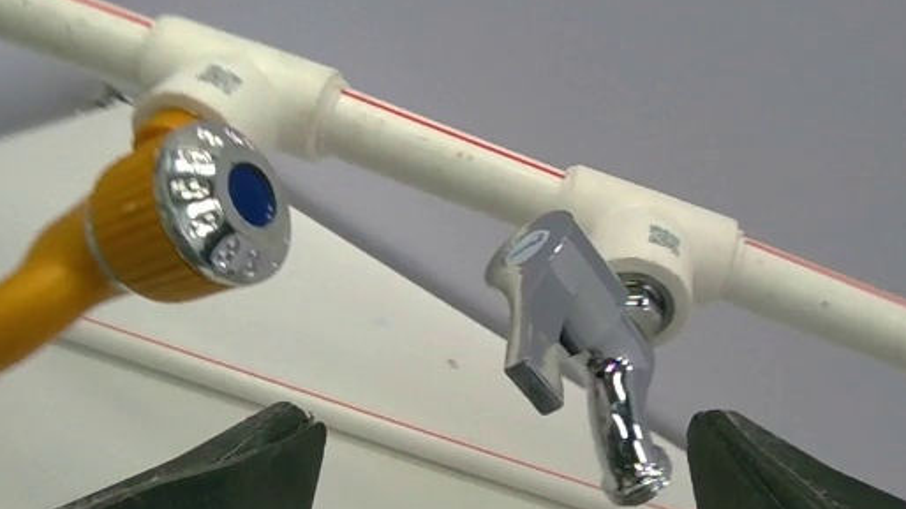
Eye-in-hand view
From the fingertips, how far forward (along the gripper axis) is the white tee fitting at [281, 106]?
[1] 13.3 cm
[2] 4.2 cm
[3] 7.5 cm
[1] 13.3 cm
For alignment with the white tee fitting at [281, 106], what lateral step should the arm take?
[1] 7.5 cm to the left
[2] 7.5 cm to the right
[1] 7.5 cm to the left
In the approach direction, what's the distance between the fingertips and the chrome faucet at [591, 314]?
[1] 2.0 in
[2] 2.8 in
[1] 2.0 in
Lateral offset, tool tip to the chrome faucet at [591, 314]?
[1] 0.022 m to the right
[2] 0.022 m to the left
[1] 0.022 m to the right
